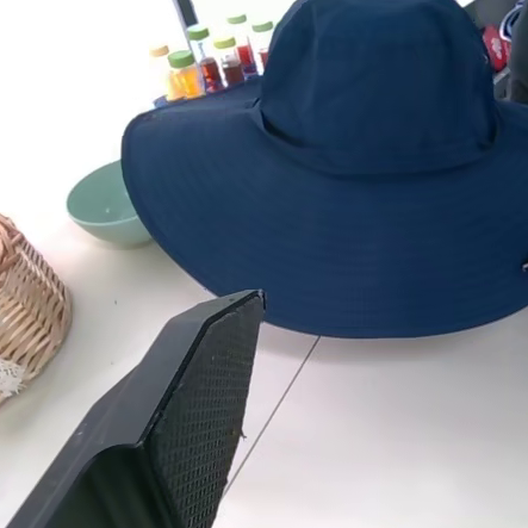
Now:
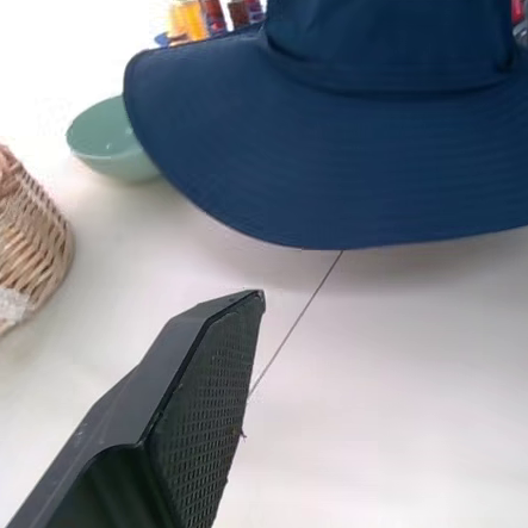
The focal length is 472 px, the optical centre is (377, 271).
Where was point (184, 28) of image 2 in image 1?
[181, 91]
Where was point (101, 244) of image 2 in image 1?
[99, 309]
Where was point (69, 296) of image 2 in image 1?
[66, 363]
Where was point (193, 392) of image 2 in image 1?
on the gripper
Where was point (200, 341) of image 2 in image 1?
on the gripper
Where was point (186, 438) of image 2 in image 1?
on the gripper
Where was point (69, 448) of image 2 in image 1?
on the gripper
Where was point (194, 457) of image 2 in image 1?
on the gripper
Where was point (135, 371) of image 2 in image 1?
on the gripper
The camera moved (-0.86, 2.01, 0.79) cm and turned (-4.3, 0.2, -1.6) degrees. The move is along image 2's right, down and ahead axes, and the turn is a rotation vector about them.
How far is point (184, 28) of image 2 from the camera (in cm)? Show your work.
Same point in image 1: (181, 91)
Lens distortion: too large to triangulate
Estimated depth ≈ 62.2 cm
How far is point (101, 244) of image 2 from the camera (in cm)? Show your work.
Same point in image 1: (99, 309)
Lens distortion: small
With the camera's turn undone = (99, 309) rotated by (4.3, -0.2, 1.6) degrees = (97, 266)
Parallax in y = 266 − 244 = 22 px
Pixels from centre = 266 − 271 = -5 px
Depth = (focal length × move down − pixels from centre × move ahead) ÷ parallax = (472 × 2.01 − (-5) × 0.79) ÷ 22 = (948.72 − (-3.95)) ÷ 22 = 952.67 ÷ 22 = 43.3 cm
